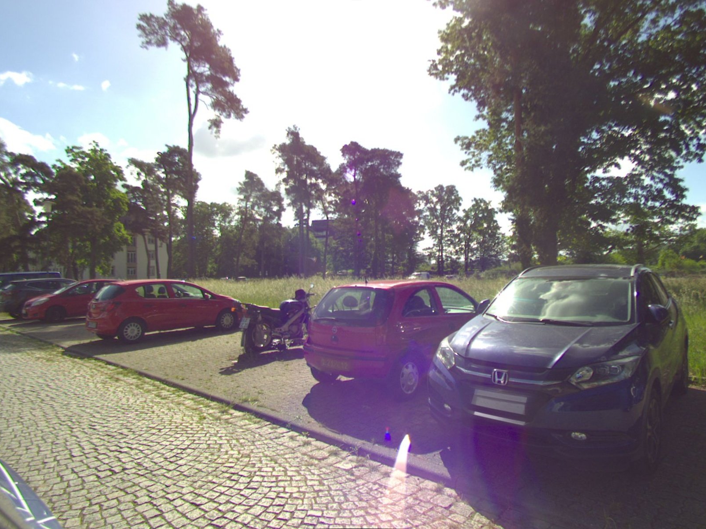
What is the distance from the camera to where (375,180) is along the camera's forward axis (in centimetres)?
6100

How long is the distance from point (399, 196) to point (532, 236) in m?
36.0

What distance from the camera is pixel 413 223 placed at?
60.9 metres

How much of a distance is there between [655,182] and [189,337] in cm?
2584

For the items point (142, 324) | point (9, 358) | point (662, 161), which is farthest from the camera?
point (662, 161)

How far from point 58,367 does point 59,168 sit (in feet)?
201

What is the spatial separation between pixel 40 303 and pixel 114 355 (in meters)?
8.52

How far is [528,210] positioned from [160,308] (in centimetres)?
1767

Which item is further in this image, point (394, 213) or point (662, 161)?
point (394, 213)

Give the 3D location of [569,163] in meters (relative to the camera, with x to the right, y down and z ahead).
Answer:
(10.63, -4.80, 21.42)

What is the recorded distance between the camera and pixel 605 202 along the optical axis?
2805 cm

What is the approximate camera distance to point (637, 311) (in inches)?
154

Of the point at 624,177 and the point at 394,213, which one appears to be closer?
the point at 624,177

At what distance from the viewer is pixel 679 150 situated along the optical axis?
69.3 feet

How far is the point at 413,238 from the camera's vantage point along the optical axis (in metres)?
59.2

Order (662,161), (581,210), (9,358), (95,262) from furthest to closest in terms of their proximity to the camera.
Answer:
(95,262)
(581,210)
(662,161)
(9,358)

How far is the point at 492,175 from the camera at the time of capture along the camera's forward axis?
101ft

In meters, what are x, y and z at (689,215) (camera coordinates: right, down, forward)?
(18.67, -2.63, 24.12)

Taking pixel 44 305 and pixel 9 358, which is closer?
pixel 9 358

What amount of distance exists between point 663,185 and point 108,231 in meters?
59.1

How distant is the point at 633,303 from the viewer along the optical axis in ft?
12.9

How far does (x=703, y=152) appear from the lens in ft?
85.0

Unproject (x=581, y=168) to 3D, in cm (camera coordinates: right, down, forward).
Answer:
(1349, -552, 2574)
